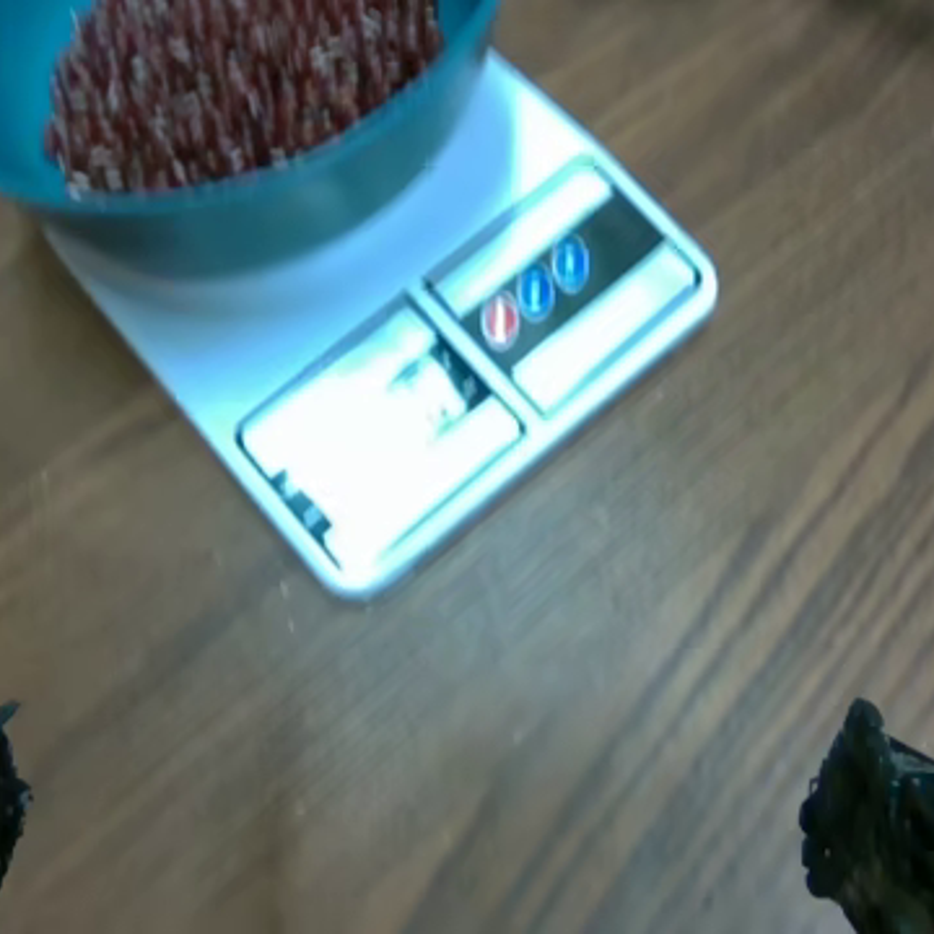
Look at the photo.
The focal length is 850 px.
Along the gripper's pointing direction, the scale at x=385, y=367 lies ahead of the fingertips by 17cm.
